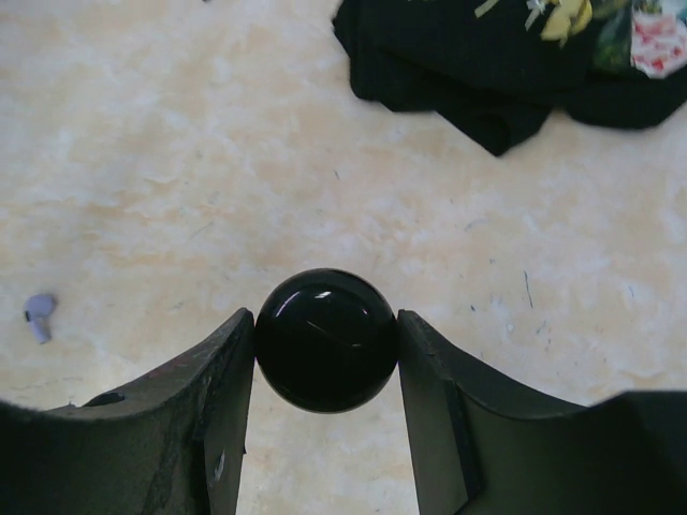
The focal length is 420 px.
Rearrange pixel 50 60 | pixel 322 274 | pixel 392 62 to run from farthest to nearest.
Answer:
1. pixel 50 60
2. pixel 392 62
3. pixel 322 274

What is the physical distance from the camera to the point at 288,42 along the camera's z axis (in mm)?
337

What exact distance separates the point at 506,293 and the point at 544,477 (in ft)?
0.778

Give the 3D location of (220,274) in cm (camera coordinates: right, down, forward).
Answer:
(-8.4, 0.9, 28.9)

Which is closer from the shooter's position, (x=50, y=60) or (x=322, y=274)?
(x=322, y=274)

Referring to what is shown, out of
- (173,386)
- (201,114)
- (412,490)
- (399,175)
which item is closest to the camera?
(173,386)

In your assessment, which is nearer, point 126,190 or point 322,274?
point 322,274

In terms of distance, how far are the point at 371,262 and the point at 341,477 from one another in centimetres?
13.5

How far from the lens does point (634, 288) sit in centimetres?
27.1

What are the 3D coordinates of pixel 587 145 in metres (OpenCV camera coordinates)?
(0.176, -0.083, 0.299)

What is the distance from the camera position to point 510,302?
0.273 metres

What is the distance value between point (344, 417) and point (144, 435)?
8.43 inches

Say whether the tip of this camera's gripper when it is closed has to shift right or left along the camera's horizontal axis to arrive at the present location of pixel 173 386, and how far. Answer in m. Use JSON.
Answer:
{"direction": "left", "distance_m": 0.029}

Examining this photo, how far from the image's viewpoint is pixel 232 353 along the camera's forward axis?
10.9 cm

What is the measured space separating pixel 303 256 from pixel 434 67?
14.7 centimetres

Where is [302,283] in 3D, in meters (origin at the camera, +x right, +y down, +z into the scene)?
(-0.013, 0.007, 0.137)

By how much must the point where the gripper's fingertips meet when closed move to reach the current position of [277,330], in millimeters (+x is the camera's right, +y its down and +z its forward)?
(-17, 2, -15)

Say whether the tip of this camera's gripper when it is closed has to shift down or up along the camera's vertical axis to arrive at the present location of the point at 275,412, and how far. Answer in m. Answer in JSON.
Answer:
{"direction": "down", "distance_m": 0.075}

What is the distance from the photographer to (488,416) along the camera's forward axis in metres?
0.062

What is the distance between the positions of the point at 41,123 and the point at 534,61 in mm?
364

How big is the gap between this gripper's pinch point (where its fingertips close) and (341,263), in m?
0.138

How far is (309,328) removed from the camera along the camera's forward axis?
0.435ft

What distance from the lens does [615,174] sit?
0.960 ft

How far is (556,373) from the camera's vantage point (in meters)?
0.260

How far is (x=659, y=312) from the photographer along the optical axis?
266 millimetres

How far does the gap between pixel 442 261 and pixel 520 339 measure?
0.070 m

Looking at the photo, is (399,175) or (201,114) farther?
(201,114)
